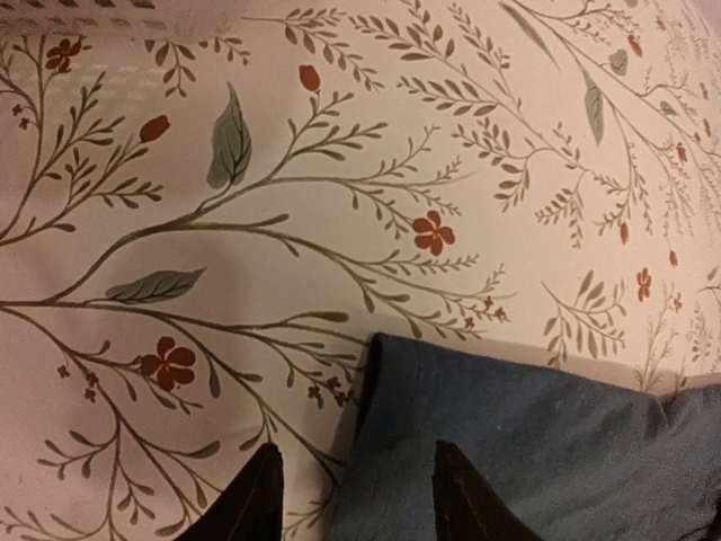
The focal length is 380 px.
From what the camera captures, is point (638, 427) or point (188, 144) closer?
point (188, 144)

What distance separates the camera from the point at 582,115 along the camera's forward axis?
14.7 cm

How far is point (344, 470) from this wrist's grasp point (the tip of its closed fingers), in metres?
0.023

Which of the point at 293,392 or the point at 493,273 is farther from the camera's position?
the point at 493,273

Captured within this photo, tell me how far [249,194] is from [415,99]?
6.4 centimetres

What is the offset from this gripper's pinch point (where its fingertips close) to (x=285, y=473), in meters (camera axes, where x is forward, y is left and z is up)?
(0.013, 0.023, -0.013)

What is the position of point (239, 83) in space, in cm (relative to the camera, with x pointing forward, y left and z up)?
(10.5, 3.6, 5.6)

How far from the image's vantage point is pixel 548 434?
130 millimetres

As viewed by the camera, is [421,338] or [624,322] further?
[624,322]

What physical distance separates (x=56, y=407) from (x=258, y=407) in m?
0.065

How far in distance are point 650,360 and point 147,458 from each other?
9.09 inches

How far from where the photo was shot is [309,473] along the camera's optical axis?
0.109 metres

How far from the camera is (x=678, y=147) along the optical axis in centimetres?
17.8

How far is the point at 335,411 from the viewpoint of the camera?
11.2 cm

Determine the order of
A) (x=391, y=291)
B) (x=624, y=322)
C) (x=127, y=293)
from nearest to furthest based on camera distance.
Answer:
(x=127, y=293) → (x=391, y=291) → (x=624, y=322)

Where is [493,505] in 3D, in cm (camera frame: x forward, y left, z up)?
(6.2, -2.7, -4.7)

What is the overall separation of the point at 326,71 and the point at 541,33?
110 millimetres

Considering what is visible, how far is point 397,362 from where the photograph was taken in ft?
0.368

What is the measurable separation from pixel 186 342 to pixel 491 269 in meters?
0.101

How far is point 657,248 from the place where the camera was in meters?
0.163

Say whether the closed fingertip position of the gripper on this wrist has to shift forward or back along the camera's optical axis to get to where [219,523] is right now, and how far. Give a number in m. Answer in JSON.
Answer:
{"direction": "back", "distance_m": 0.037}

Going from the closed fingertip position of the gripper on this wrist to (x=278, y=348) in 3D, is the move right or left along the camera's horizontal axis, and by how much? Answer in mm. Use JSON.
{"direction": "left", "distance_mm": 23}

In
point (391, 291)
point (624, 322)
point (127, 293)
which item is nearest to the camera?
point (127, 293)

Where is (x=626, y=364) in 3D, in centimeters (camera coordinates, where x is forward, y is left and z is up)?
(15.3, -13.3, -4.9)

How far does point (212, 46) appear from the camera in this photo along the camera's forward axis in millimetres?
102

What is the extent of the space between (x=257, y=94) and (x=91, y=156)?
0.178ft

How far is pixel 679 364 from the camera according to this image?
172 millimetres
